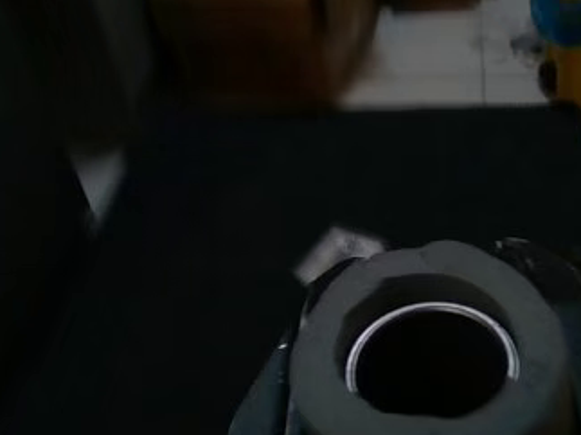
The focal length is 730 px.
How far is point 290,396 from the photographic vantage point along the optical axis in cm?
7.5

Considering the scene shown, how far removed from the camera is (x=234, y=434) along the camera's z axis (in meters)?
0.074

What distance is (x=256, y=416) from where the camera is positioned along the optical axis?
0.242 feet

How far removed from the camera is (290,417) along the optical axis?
7.3 centimetres

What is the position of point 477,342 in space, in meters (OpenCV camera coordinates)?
(0.019, 0.013, 0.074)

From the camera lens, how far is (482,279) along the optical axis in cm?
7.3

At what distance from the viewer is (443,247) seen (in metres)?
0.078

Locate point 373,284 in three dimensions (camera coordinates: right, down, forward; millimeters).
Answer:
(8, 7, 75)

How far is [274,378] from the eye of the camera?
77 mm

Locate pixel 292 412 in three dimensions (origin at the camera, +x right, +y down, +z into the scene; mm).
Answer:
(0, 18, 72)

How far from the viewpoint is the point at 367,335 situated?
0.073m

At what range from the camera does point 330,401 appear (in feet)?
0.221
